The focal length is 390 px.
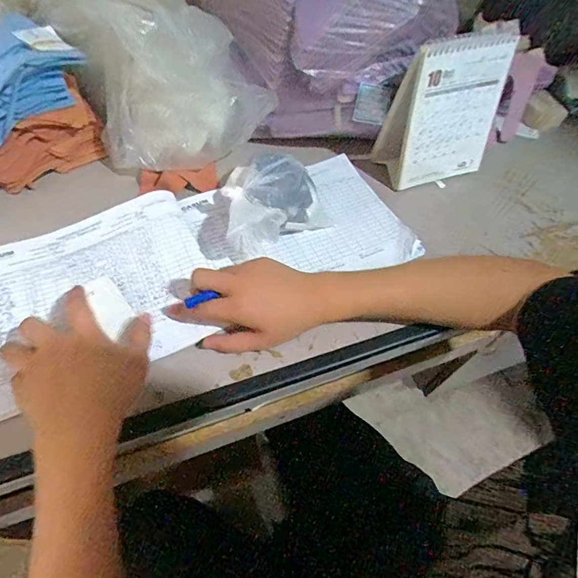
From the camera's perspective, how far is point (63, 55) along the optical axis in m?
0.471

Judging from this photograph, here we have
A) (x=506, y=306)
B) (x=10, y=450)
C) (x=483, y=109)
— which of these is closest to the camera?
(x=10, y=450)

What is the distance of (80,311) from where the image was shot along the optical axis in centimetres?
37.5

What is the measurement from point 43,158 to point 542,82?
0.907m

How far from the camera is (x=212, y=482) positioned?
2.027ft

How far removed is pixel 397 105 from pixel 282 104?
16.3cm

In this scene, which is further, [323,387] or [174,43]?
[323,387]

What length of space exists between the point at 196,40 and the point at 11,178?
0.976ft

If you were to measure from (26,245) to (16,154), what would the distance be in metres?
0.130

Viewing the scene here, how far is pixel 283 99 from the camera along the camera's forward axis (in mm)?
564

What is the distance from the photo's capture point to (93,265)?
0.458 metres

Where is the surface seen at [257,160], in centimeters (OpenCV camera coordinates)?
(-4.1, -16.5, 50.4)

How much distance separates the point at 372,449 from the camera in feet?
2.210

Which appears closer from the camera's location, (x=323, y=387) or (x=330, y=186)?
(x=323, y=387)

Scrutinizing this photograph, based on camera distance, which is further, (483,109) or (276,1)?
(483,109)

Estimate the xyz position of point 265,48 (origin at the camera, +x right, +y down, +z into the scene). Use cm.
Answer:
(-3.2, -32.7, 53.1)

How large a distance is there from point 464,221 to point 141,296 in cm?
46.7

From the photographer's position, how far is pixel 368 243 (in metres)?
0.519

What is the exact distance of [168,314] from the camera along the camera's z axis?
430 millimetres

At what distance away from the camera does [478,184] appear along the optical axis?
2.099ft

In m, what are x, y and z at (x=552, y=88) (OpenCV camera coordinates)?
(0.541, -0.412, 0.803)

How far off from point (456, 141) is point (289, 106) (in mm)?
257

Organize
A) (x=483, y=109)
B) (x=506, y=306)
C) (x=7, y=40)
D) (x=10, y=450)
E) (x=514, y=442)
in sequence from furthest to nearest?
1. (x=514, y=442)
2. (x=483, y=109)
3. (x=7, y=40)
4. (x=506, y=306)
5. (x=10, y=450)
